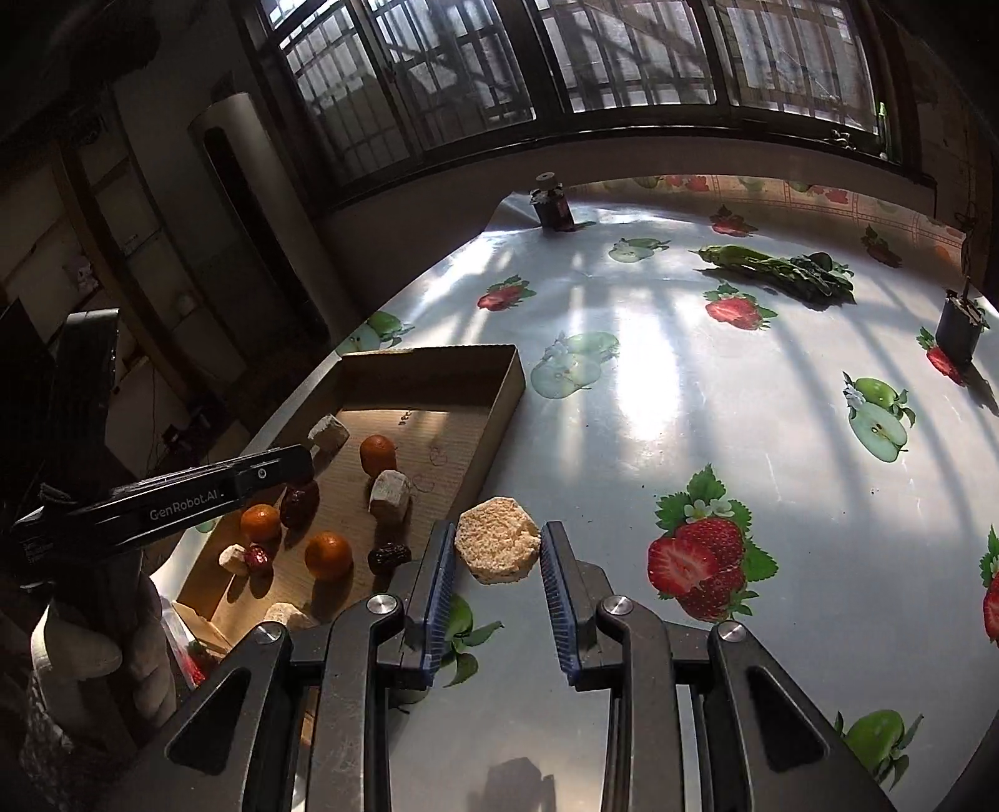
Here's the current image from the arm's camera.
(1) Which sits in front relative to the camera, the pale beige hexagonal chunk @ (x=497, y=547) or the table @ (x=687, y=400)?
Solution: The pale beige hexagonal chunk is nearer the lens.
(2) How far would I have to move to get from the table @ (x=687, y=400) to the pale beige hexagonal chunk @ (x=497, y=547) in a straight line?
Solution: That's roughly 203 mm.
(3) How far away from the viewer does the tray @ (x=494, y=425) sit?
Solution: 260 mm, roughly.
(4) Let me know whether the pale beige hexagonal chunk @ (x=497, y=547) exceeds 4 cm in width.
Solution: No.
